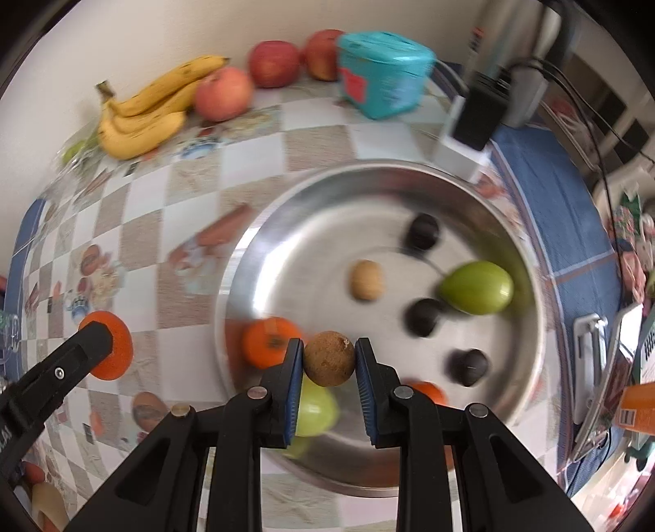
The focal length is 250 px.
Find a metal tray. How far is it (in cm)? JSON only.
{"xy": [290, 263], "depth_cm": 18.3}
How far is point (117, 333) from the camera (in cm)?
7.9
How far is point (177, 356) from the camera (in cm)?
17.2
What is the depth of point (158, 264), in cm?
19.4
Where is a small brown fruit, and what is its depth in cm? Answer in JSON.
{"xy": [328, 362], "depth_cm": 10.4}
